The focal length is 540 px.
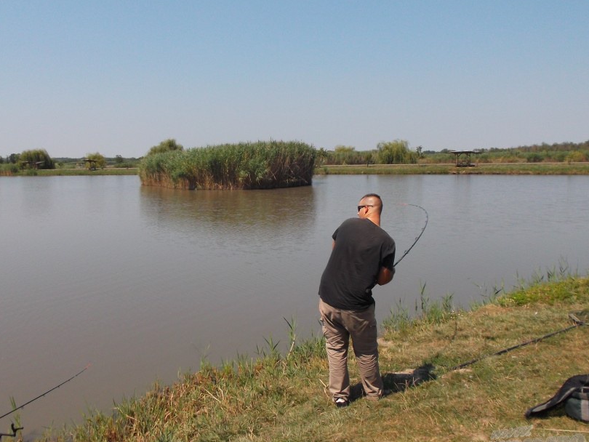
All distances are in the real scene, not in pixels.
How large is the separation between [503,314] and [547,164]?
1948 inches

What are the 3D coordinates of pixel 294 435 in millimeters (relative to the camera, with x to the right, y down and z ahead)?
(-5, 1577, 3952)

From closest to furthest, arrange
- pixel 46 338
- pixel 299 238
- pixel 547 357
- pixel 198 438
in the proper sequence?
pixel 198 438, pixel 547 357, pixel 46 338, pixel 299 238

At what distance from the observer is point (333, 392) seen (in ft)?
14.9

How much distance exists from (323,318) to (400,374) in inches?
43.1

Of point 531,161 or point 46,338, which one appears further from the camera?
point 531,161

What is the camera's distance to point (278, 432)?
4.09 m

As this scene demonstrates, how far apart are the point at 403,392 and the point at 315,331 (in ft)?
9.79

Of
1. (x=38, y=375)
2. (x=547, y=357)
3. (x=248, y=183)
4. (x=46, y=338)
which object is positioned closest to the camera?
(x=547, y=357)

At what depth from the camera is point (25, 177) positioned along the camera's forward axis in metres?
60.8

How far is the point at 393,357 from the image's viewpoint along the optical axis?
5.69 metres

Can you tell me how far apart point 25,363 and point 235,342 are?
263cm

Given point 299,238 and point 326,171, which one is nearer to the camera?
point 299,238

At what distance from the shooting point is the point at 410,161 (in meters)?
63.1

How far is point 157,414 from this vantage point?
492cm

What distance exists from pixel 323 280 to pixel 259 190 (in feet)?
93.1

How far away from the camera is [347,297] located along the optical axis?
14.3 ft

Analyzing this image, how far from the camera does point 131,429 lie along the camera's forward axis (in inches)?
187

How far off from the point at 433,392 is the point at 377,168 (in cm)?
5230

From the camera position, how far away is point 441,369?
5.06 meters

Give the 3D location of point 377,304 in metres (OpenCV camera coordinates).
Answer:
(1.34, 1.35, 8.71)

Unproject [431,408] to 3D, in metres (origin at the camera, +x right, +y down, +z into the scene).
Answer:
(1.03, 1.41, 4.10)

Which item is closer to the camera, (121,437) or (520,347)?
(121,437)
